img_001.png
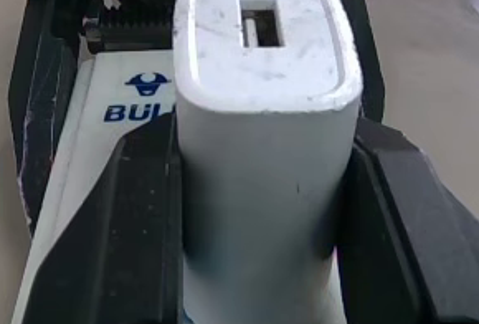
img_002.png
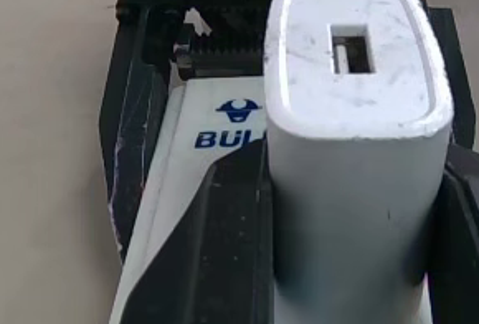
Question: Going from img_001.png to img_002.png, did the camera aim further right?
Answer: No

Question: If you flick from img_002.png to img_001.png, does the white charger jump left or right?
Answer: Left

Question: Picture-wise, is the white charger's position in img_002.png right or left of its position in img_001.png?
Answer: Right

